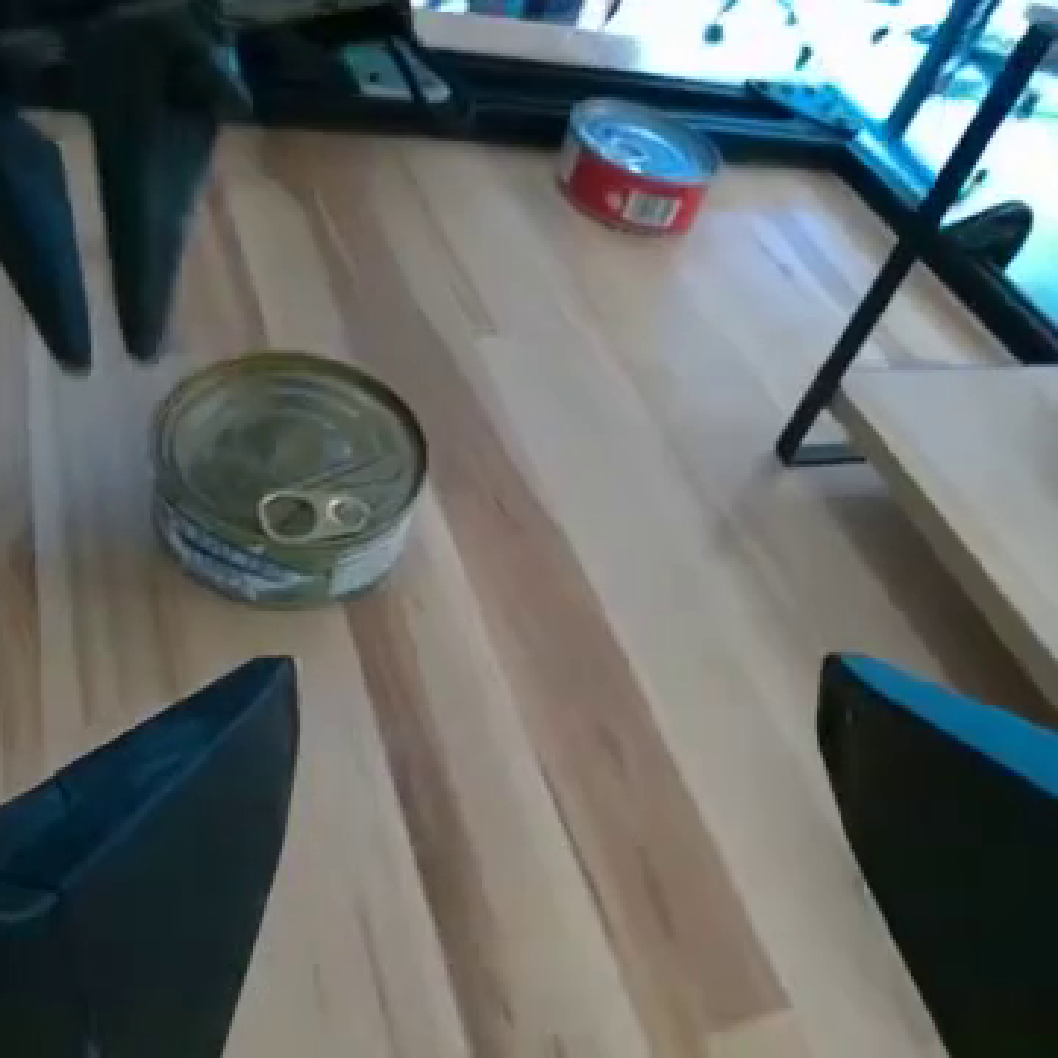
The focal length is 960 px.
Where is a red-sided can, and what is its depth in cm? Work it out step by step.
Position in the image: (636, 171)
Edge pixels: (566, 141), (703, 195)
Apparent size = √((703 − 566)² + (195 − 141)²) = 147 px
Physical size ≈ 7.8 cm
Distance = focal length × physical size ÷ apparent size = 960 × 7.8 ÷ 147 = 50.9 cm
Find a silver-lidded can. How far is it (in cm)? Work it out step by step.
Position in the image: (283, 430)
Edge pixels: (157, 480), (424, 480)
Apparent size = 424 − 157 = 267 px
Physical size ≈ 8.0 cm
Distance = focal length × physical size ÷ apparent size = 960 × 8.0 ÷ 267 = 28.8 cm
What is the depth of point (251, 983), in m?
0.222
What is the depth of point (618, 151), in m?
0.501
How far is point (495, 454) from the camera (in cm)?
36.7
